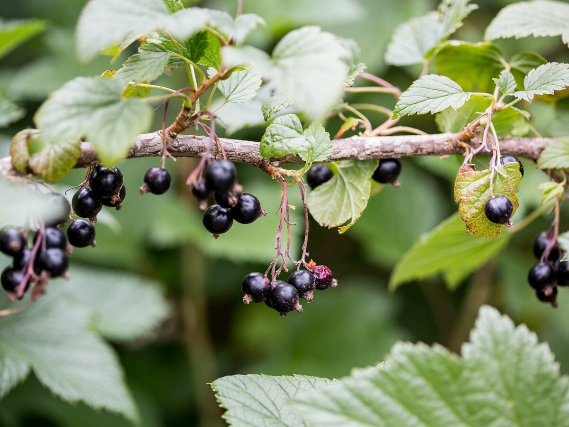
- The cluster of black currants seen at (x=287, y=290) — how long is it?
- It measures roughly 1.2 in.
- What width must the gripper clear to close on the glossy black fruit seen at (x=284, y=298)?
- That'd be about 0.4 in.
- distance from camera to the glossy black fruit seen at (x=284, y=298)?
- Roughly 9.9 in.
